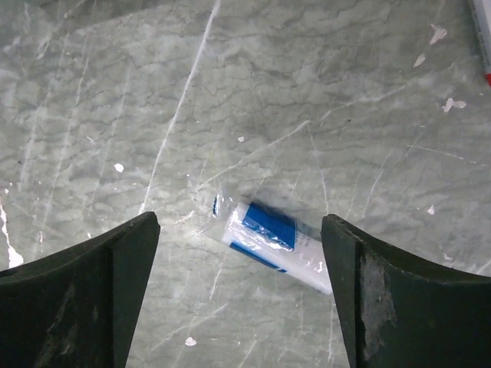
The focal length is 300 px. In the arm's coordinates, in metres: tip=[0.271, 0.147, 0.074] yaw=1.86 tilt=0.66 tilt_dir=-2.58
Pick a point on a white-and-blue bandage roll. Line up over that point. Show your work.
White-and-blue bandage roll: pixel (259, 233)
Where the gripper would land: (265, 183)
Gap right in the image: about 0.001 m
Gap up in the image: about -0.027 m
Image right, in the arm's axes = (cos(yaw), sin(yaw)) = (cos(1.86), sin(1.86)) = (-0.285, 0.958)
Image up, in the arm's axes = (-sin(yaw), cos(yaw)) = (-0.958, -0.285)
Move = gap right * image right + gap up * image up = 0.001 * (-0.285, 0.958) + (-0.027) * (-0.958, -0.285) = (0.026, 0.009) m
New position = tip + move = (0.271, 0.147) + (0.026, 0.009) = (0.297, 0.156) m
Length of the move = sqrt(0.026^2 + 0.009^2) = 0.028 m
Already lined up (within 0.02 m)? 0.028 >= 0.02, so no
